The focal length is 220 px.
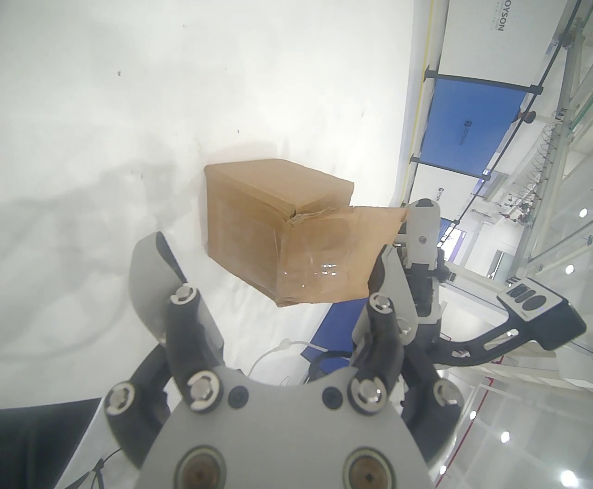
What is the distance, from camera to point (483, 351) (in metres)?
0.190

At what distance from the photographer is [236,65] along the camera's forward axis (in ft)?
0.462

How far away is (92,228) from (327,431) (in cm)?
14.2

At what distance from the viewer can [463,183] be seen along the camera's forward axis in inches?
130.69

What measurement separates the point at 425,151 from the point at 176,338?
4.162 meters

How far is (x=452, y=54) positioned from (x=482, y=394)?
767.1 centimetres

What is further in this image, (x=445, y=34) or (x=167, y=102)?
(x=445, y=34)

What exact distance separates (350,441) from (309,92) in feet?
0.807

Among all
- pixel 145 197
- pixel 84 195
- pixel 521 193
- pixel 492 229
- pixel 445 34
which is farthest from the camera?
pixel 492 229

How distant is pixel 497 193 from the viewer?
4911 millimetres

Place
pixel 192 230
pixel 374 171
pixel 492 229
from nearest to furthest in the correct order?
pixel 192 230 < pixel 374 171 < pixel 492 229

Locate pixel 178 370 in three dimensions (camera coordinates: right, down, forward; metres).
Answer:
(-0.034, 0.039, 0.067)

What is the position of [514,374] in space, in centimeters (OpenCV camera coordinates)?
(559.4, 323.2, 497.6)

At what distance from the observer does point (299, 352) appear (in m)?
0.628

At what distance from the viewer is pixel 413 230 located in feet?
0.542

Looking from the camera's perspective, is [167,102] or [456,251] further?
[456,251]

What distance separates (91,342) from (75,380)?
32 mm

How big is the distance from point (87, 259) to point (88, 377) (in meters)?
0.095

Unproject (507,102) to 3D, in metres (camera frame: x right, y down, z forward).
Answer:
(2.322, -1.504, 2.120)

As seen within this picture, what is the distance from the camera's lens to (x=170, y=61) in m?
0.111

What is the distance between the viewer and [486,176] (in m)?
3.045

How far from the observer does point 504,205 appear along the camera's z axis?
5.002m

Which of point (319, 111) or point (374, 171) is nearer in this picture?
point (319, 111)
